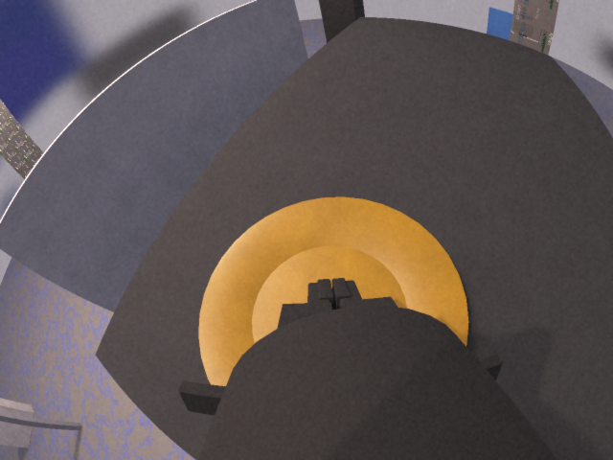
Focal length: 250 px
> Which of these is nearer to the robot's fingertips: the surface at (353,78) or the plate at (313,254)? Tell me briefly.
The nearer one: the plate.
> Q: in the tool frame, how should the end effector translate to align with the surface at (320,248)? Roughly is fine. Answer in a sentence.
Shift it 4mm to the left and 10mm up.
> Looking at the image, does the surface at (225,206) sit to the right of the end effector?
no
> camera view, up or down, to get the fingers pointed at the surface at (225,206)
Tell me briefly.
Looks like up.
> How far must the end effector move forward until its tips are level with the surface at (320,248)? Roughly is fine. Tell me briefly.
Something like 80mm.
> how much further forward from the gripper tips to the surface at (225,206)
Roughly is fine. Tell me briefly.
144mm ahead.
